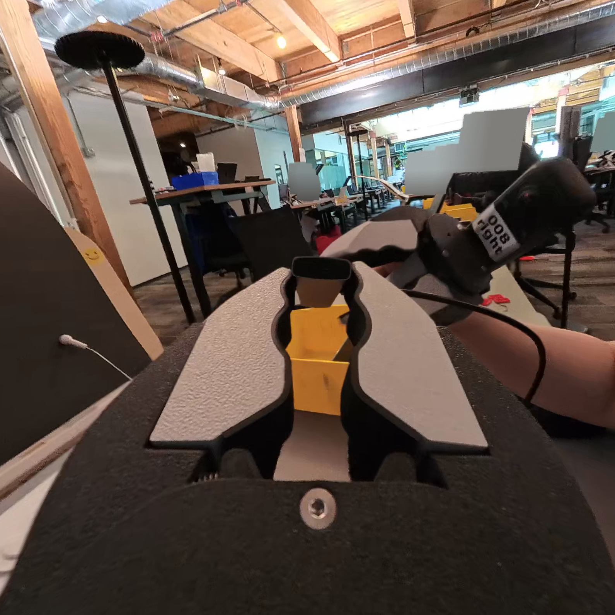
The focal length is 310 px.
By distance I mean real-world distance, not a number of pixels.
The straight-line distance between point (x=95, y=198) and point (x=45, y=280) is 290.4 cm.
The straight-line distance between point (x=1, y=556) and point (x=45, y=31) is 392.9 cm.
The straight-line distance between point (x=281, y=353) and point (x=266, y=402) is 1.6 cm.
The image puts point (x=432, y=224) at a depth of 24.3 cm.
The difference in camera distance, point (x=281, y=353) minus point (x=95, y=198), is -261.1 cm.
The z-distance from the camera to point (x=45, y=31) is 262.1 cm.
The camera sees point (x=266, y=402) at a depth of 7.2 cm.
